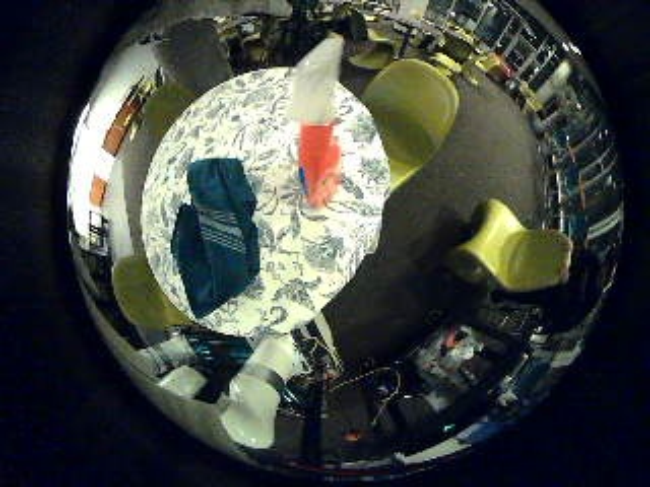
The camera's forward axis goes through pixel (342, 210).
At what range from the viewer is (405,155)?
738mm

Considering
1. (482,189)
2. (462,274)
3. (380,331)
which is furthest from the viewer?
(482,189)

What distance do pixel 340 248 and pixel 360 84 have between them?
6.573 feet

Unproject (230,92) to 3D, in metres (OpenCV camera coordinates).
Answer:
(-0.468, -0.451, 0.420)

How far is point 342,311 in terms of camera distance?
3.293 ft

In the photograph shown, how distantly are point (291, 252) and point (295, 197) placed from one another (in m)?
0.12

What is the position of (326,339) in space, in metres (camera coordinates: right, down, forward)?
(-0.122, 0.782, 0.689)

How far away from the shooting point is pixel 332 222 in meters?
0.34

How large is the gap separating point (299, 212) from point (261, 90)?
0.49m

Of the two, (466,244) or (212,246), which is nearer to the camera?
(212,246)

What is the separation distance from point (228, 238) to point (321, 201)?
0.20 metres

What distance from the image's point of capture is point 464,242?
4.152ft

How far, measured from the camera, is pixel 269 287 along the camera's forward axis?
0.29 m

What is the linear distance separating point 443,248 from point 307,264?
1.37 metres

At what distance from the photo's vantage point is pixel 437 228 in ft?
4.17

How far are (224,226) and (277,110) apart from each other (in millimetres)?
372

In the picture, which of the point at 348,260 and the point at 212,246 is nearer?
the point at 212,246

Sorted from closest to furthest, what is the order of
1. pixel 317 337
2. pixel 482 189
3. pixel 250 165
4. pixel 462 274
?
pixel 250 165
pixel 317 337
pixel 462 274
pixel 482 189

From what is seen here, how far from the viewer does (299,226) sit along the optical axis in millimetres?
329

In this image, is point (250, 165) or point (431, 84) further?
point (431, 84)

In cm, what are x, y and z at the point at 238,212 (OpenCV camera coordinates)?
(-21.8, 1.5, 26.7)

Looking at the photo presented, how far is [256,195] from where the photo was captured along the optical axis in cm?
33.6

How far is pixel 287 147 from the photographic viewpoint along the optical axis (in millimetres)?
374
